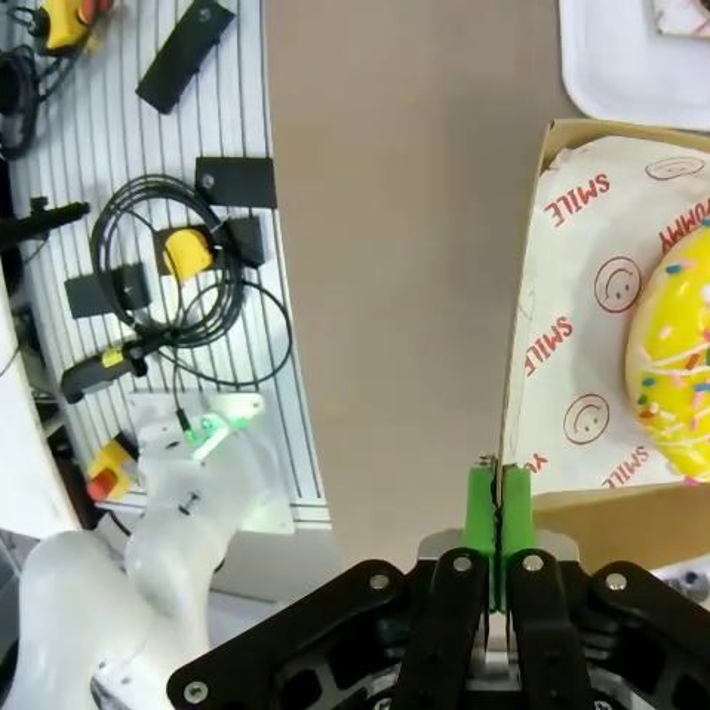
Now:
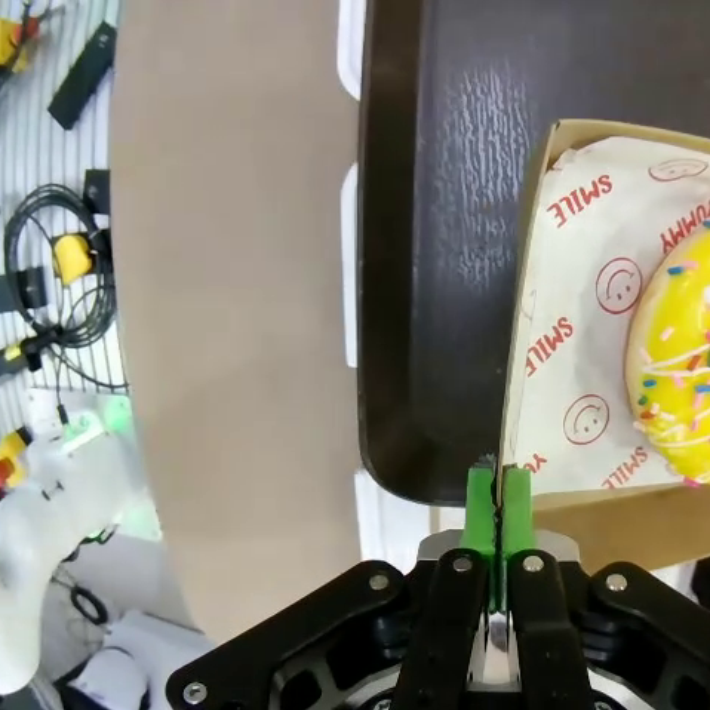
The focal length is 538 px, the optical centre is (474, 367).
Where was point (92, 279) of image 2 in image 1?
[209, 275]
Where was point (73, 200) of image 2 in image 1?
[182, 191]
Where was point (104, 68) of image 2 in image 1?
[207, 46]
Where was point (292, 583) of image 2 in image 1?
hidden
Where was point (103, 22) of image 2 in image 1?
out of view
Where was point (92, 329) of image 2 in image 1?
[212, 328]
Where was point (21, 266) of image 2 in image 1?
[114, 263]
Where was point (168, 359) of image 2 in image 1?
[355, 364]
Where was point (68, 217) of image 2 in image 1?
[173, 209]
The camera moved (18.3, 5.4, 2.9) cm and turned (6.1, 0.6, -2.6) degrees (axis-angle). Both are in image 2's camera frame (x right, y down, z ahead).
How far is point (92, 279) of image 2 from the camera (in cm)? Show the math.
Match in image 1: (209, 275)
Lens distortion: too large to triangulate
Depth by eye ≈ 59.8 cm
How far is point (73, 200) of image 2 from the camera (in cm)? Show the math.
Match in image 1: (182, 191)
Lens distortion: too large to triangulate
Depth by eye ≈ 54.4 cm
